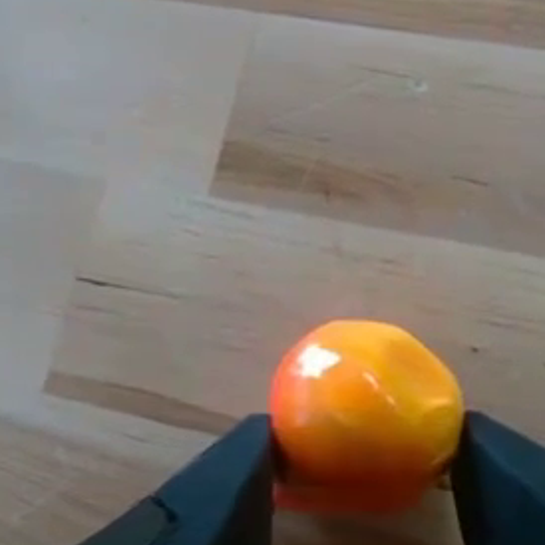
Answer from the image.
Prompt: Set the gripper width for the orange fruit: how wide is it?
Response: 1 in.

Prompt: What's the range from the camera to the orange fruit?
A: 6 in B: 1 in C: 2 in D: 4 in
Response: D

